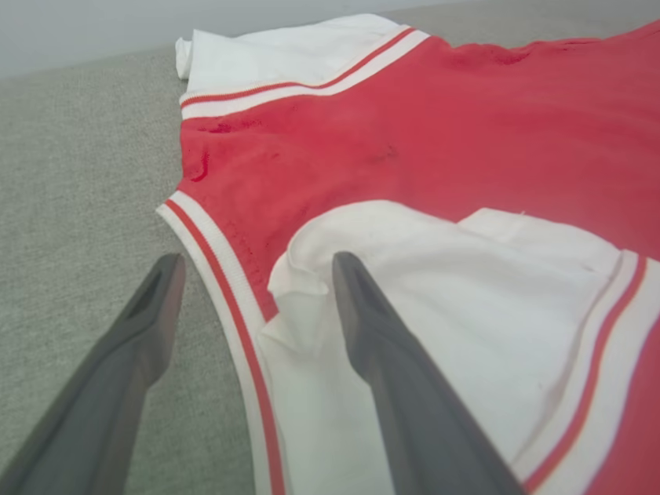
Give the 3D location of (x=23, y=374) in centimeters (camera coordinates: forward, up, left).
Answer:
(11.8, -4.4, 10.4)

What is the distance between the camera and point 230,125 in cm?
19.0

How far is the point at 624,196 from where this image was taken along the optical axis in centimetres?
20.3

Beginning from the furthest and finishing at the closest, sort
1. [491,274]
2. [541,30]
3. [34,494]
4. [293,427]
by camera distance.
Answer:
[541,30] → [491,274] → [293,427] → [34,494]

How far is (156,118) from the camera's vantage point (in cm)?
20.3

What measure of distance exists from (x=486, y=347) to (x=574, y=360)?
0.031 meters

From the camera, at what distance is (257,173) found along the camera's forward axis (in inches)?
6.73

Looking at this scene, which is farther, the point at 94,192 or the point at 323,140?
the point at 323,140

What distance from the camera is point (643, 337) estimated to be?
5.94 inches

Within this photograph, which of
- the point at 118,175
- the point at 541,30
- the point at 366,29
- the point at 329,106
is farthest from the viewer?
the point at 541,30

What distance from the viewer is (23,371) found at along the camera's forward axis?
118 millimetres

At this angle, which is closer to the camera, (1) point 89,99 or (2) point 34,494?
(2) point 34,494

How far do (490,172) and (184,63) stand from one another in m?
0.194

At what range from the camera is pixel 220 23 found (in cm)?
41.3

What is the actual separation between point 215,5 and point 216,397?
42.7 centimetres

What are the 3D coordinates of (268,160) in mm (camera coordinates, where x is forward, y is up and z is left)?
(176, 41, 28)

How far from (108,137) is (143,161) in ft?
0.104

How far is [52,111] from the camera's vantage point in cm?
20.3

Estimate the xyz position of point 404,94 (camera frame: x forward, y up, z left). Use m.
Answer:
(0.227, 0.089, -0.043)

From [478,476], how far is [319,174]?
139 mm

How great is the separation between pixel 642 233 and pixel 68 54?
49.5 centimetres

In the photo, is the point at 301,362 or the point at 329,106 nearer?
the point at 301,362

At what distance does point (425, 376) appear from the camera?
73 mm
